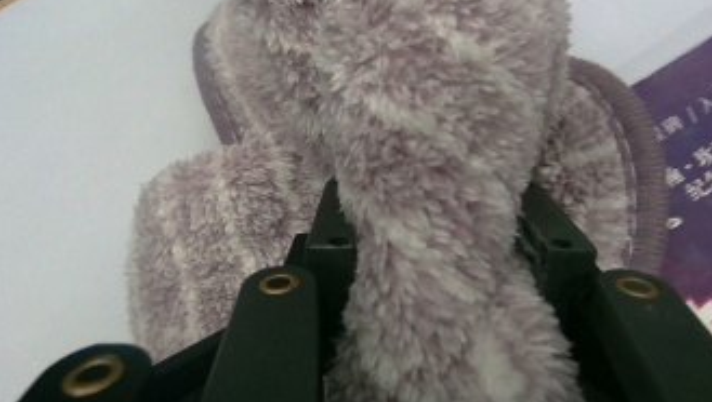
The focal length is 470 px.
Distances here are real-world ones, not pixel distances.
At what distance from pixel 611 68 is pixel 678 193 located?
0.045m

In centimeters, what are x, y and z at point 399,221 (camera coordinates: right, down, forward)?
(0.6, 0.3, 6.9)

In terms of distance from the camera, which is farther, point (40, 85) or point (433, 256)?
point (40, 85)

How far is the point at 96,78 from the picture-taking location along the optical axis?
0.187 m

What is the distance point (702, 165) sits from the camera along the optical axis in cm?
10.2

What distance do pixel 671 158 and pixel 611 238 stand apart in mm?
34

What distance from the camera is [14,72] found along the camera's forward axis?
0.203m

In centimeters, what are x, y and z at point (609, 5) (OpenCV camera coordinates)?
(7.6, -5.9, 13.4)

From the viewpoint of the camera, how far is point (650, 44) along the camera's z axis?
0.126m

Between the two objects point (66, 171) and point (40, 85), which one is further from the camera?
point (40, 85)

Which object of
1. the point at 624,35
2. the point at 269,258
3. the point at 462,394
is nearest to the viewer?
the point at 462,394

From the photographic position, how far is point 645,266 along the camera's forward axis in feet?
0.283

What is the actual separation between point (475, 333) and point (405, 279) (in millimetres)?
12

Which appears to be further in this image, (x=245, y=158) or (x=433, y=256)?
(x=245, y=158)

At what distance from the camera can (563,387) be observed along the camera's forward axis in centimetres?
6.2

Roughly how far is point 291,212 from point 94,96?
0.127 meters

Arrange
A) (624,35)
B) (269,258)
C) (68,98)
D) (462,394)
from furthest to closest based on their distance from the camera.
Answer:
(68,98) → (624,35) → (269,258) → (462,394)

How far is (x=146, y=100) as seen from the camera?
0.174 meters

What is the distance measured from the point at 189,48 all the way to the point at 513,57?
0.142m

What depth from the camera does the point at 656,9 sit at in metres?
0.130

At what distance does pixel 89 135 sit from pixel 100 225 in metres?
0.039

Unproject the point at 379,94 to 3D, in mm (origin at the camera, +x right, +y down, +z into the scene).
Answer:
(4, -16, 71)

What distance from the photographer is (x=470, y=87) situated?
0.070 m
